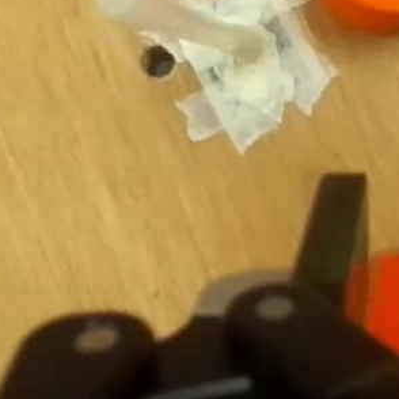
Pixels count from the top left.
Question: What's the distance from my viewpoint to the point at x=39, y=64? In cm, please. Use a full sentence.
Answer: The point at x=39, y=64 is at a depth of 28.4 cm.

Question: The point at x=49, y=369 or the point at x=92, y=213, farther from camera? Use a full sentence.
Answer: For the point at x=49, y=369 versus the point at x=92, y=213, the deeper object is the point at x=92, y=213.

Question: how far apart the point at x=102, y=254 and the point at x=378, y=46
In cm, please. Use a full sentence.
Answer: The point at x=378, y=46 lies at a distance from the point at x=102, y=254 of about 9.3 cm.

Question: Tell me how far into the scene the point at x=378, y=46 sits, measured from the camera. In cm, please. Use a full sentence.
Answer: The picture puts the point at x=378, y=46 at a depth of 27.5 cm.

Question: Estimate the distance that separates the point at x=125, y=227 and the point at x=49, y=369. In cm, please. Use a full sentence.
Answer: Going straight from the point at x=125, y=227 to the point at x=49, y=369 covers 16.9 cm.

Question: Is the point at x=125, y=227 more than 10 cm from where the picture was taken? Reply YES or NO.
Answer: YES.

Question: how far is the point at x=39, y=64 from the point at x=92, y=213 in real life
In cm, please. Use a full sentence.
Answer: From the point at x=92, y=213 to the point at x=39, y=64 it is 4.3 cm.

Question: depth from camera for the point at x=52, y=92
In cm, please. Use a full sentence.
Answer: Seen from the camera, the point at x=52, y=92 lies at a depth of 28.3 cm.

